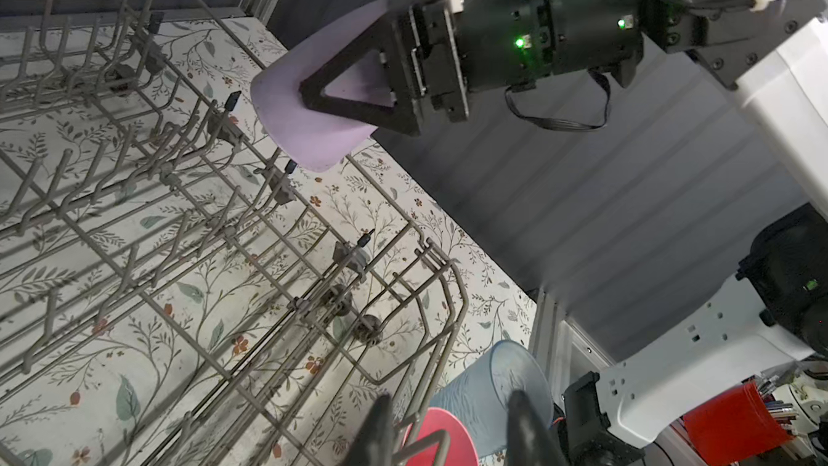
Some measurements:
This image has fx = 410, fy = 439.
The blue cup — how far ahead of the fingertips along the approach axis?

20.0 centimetres

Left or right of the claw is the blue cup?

right

